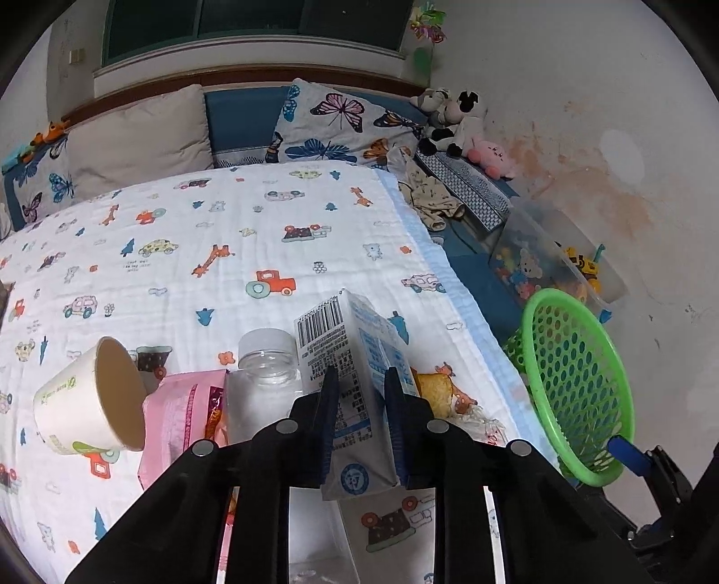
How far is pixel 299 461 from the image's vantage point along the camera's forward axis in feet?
0.23

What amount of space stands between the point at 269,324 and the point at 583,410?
1.576ft

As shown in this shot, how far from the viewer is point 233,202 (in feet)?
1.02

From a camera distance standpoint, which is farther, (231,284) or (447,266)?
(447,266)

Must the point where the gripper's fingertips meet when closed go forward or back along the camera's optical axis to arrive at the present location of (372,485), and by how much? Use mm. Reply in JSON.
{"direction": "back", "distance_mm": 36}

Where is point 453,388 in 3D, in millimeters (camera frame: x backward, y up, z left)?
(-212, -68, -78)

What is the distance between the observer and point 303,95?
2.611 feet

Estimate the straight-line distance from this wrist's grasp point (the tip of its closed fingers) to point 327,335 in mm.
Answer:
27

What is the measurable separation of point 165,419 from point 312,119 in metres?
1.04

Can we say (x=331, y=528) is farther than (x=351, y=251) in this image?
No

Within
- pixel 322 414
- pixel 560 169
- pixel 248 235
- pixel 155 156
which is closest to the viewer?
pixel 322 414

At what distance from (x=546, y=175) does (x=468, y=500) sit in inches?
45.17

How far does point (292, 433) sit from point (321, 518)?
11.2 centimetres

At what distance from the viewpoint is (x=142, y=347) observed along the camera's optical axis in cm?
17.4

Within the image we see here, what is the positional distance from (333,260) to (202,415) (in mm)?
194

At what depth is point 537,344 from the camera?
0.38m

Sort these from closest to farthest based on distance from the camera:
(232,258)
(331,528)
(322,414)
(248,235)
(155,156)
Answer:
(322,414) → (331,528) → (232,258) → (248,235) → (155,156)

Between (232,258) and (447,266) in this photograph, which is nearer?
(232,258)

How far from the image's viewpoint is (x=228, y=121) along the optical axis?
79.8cm

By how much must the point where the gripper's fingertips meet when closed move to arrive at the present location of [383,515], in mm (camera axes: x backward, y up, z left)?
(-12, -102, -17)

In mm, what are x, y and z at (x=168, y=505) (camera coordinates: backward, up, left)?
(-42, -49, 47)

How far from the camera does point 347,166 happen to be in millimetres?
430

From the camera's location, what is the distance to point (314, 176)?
38.9 cm

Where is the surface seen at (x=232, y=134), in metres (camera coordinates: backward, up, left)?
(-0.836, 0.662, 0.486)

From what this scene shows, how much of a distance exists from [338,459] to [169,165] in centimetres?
102.7

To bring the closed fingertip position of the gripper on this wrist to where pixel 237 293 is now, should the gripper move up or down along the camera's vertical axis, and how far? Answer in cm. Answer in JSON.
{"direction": "up", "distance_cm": 4.6}

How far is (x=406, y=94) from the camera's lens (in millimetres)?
1187
